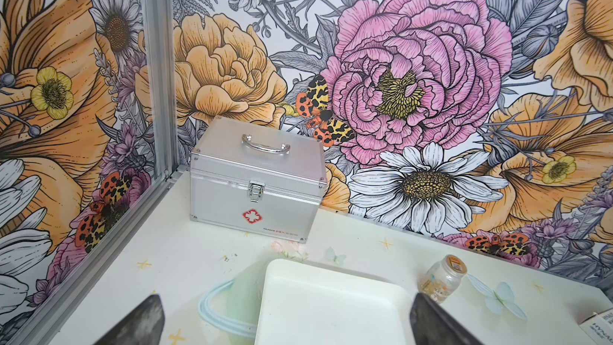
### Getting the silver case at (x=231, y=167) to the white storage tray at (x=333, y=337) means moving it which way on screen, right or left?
Right

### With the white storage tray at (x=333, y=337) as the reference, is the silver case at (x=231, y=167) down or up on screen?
Up

